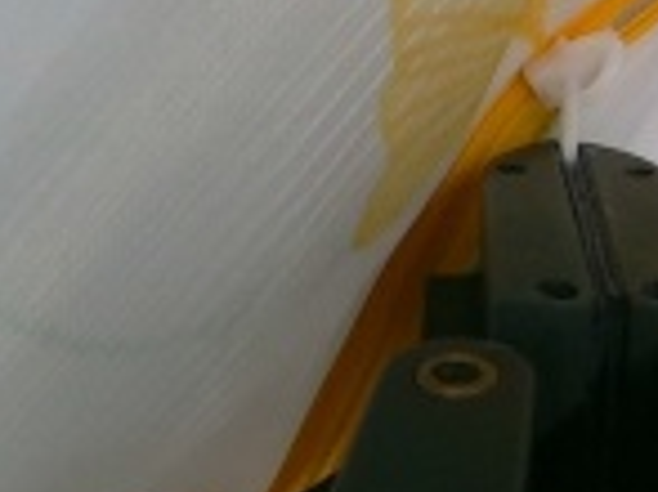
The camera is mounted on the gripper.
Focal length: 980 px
Tell me the distance from the camera to the surface at (467, 234). Measure in centimetres. Roughly is fine.
10

Depth of the surface at (476, 127) from the viewer? Measure in centimetres. Roughly is fine.
10

Compute the norm of the vector from the surface at (467, 234) to the surface at (78, 33). Measure in centimetres. Roughly is fine.
5

I need the actual distance from the surface at (42, 409) to the surface at (476, 127), not the on-screen one. Measure in centimetres. Roughly is fine.
5

